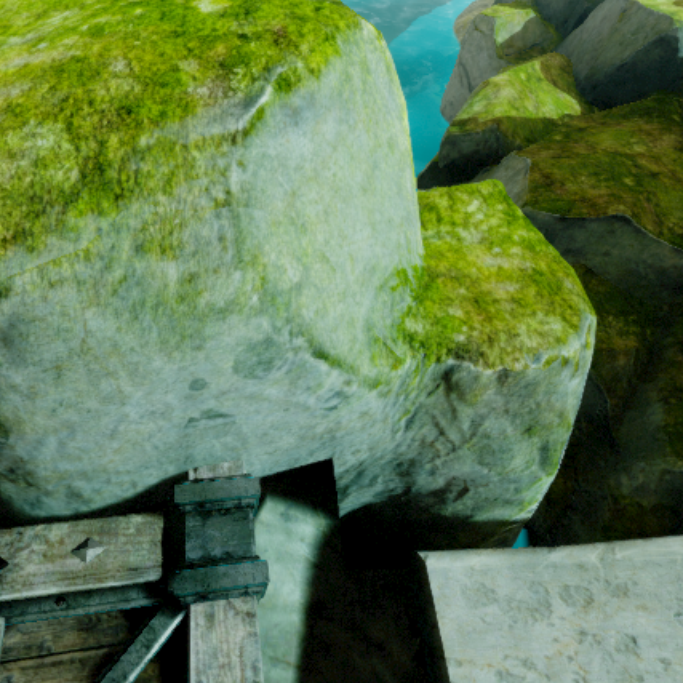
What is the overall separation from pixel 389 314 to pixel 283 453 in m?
1.04

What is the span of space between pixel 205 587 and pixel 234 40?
8.26ft

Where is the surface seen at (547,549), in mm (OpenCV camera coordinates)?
(1068, 1073, 2976)

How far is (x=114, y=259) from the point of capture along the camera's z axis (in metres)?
1.93

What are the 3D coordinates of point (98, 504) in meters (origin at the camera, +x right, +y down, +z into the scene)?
(-1.35, 0.89, 2.82)

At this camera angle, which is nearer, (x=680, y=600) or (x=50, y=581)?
(x=50, y=581)

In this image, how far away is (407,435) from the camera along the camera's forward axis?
3580mm

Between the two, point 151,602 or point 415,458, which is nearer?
point 151,602

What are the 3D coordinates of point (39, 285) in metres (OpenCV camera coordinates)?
(-1.16, -0.22, 1.84)

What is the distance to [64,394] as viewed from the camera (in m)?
2.14

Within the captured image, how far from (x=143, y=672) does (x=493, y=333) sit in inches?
102

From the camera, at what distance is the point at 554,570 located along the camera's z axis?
114 inches

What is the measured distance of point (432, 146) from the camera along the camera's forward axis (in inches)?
856

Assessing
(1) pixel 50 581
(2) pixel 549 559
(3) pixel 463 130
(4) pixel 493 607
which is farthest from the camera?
(3) pixel 463 130

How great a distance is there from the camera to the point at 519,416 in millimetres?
3525

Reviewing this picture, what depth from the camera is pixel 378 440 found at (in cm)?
351

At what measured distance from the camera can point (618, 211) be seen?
10.5m

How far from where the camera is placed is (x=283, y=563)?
9.86 ft

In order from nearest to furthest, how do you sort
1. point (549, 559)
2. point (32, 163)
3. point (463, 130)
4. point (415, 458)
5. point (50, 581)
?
point (32, 163) → point (50, 581) → point (549, 559) → point (415, 458) → point (463, 130)

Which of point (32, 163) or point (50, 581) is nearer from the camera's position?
point (32, 163)

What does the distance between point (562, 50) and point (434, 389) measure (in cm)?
1929

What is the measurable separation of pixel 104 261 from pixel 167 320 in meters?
0.35

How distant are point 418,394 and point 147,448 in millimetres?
1670
